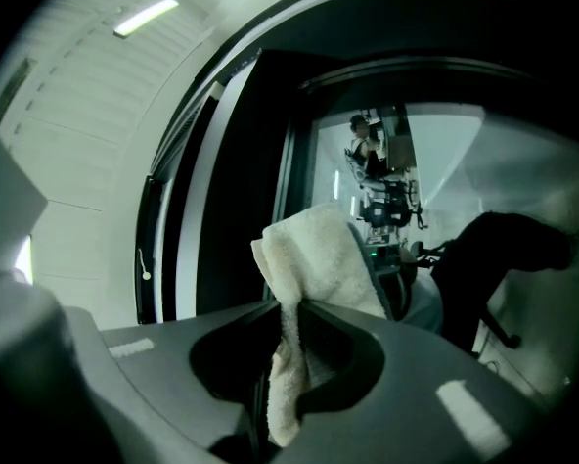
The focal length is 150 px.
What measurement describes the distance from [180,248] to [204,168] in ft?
0.29

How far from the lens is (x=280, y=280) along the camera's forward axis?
104 millimetres

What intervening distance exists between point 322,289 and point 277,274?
35 millimetres

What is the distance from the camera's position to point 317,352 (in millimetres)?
77

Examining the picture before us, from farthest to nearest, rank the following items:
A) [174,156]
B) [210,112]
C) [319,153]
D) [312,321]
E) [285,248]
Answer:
[174,156] > [319,153] > [210,112] > [285,248] > [312,321]

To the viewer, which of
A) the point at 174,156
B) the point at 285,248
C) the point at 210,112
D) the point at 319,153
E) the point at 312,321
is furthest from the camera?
the point at 174,156

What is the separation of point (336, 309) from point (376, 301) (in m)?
0.04

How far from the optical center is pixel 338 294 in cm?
10.4

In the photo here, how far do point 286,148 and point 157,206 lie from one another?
2.843 feet

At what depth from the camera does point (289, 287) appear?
0.10 metres

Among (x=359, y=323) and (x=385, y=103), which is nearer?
(x=359, y=323)

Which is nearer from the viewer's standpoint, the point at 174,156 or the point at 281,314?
the point at 281,314

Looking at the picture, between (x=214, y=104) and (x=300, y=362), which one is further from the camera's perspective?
(x=214, y=104)

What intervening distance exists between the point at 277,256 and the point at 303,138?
8.33 inches

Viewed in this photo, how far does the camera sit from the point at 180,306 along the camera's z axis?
0.14 metres

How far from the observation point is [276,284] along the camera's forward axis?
0.341 ft

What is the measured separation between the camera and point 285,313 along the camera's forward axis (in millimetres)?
99

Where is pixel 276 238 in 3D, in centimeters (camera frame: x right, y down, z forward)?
(-1.0, 0.5, 11.0)

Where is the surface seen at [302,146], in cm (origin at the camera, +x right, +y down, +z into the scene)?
(2.2, -14.1, 22.2)

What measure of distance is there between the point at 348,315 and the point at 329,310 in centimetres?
1.2

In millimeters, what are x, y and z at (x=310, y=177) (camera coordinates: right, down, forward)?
(37, -96, 250)

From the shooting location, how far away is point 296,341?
9.5cm

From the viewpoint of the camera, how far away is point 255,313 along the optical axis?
0.08m
